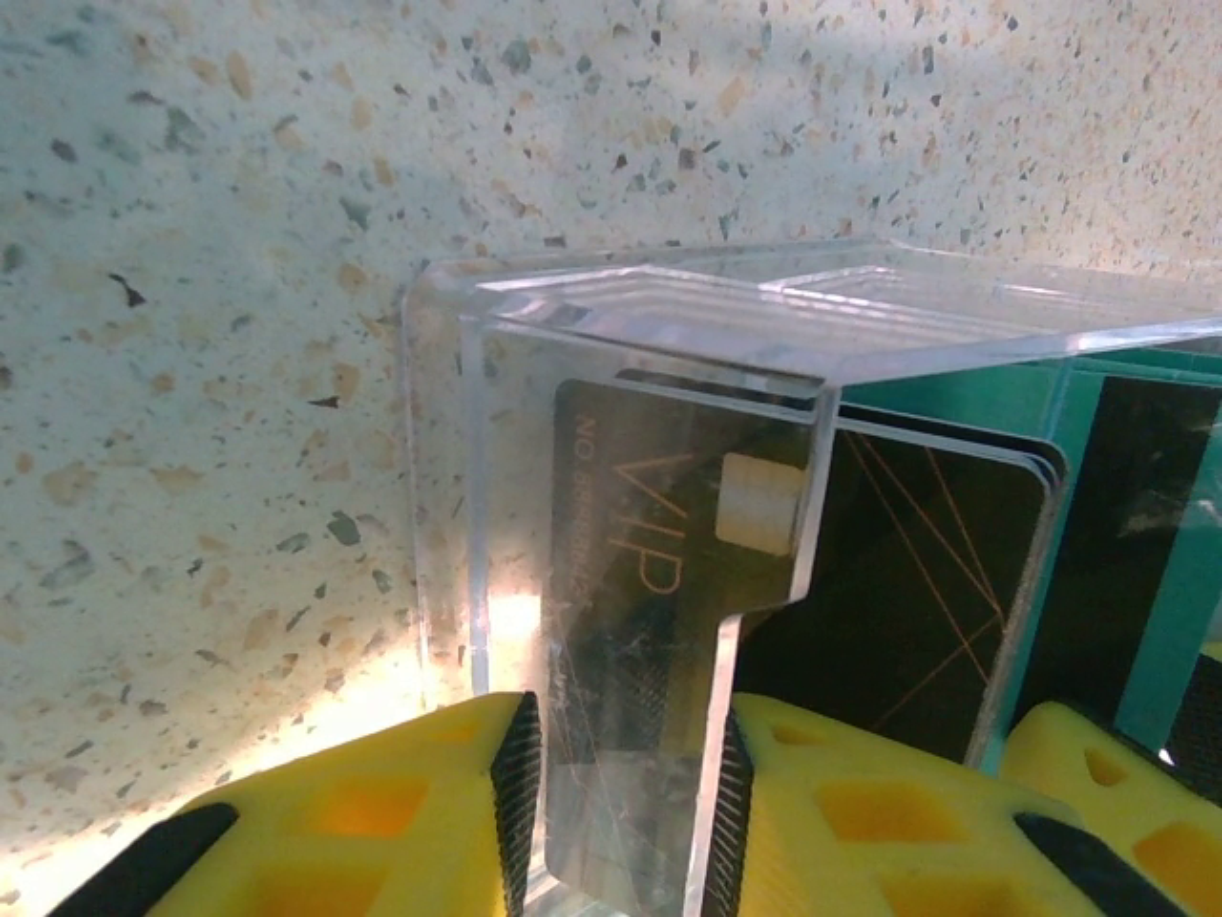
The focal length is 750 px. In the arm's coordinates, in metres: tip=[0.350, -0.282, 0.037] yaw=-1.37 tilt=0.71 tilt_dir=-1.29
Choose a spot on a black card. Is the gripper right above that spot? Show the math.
Black card: pixel (631, 574)
Going straight down, the gripper lands at: (543, 662)
Gap right in the image ≈ 0.008 m
Gap up in the image ≈ 0.017 m
Image right, in the arm's axes = (cos(yaw), sin(yaw)) = (cos(-1.37), sin(-1.37)) = (0.199, -0.980)
Image up, in the arm's axes = (-sin(yaw), cos(yaw)) = (0.980, 0.199)
Move = gap right × image right + gap up × image up = 0.008 × (0.199, -0.980) + 0.017 × (0.980, 0.199) = (0.018, -0.004) m
Goal = tip + move = (0.350, -0.282) + (0.018, -0.004) = (0.368, -0.286) m
Distance to move = √(0.018² + (-0.004)²) = 0.018 m
Lined up (within 0.02 m)? 0.018 < 0.02, so yes
